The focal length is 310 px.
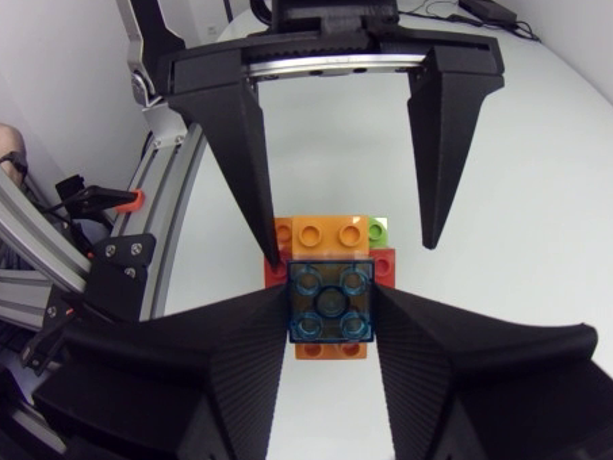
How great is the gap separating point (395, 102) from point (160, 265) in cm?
41.0

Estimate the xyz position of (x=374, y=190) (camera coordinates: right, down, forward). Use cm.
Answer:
(7.7, -4.6, 34.6)

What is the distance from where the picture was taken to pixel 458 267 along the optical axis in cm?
27.4

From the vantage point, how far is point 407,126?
15.96 inches

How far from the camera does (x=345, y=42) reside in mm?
106

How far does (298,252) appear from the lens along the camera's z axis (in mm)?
130

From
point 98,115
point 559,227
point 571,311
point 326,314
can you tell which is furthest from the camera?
point 98,115

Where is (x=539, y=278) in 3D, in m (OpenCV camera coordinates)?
(0.235, 0.054, 0.247)

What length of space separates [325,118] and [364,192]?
16.2 centimetres

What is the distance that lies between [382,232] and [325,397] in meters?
0.167

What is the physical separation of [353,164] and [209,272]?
0.705 feet

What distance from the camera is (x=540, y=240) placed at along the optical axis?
0.270 m

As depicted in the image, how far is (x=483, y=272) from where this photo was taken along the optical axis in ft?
0.870

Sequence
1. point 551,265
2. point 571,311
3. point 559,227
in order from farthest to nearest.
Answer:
point 559,227 > point 551,265 > point 571,311

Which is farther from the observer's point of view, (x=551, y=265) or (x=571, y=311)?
(x=551, y=265)

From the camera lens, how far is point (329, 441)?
0.673ft

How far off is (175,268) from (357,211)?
0.214m

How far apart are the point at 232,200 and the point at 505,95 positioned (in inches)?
19.64

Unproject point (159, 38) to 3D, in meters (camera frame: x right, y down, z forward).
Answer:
(-0.188, -0.228, 0.293)

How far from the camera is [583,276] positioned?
0.233m

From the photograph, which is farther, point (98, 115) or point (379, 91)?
point (98, 115)

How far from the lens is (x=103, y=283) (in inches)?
8.76

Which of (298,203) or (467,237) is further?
(298,203)
